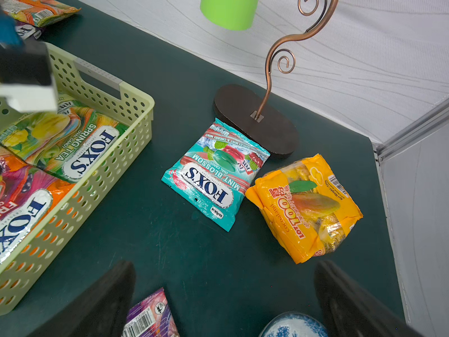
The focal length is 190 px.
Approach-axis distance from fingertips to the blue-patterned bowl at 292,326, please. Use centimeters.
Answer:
approx. 6.5 centimeters
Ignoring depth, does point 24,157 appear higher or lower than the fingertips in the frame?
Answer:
higher
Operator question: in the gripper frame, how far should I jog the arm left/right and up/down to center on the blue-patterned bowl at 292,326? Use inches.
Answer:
right 3.4 inches, then down 7.4 inches
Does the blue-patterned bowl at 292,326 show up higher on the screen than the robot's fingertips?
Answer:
no
